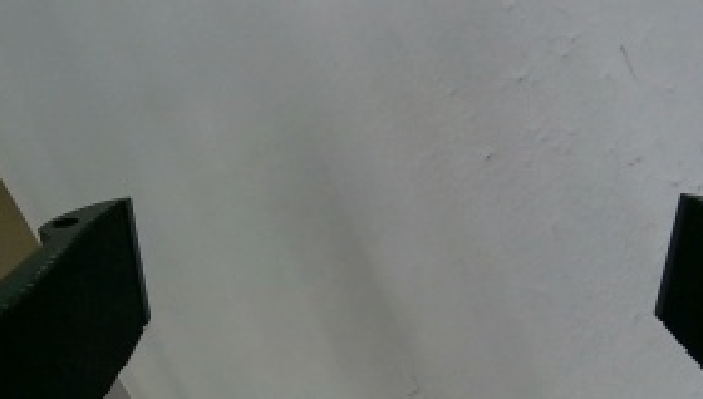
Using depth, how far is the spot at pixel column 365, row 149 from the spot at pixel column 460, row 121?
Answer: approximately 3.8 cm
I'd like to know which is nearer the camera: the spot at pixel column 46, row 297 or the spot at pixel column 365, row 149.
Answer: the spot at pixel column 46, row 297
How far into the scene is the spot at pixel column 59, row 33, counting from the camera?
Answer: approximately 20.1 cm
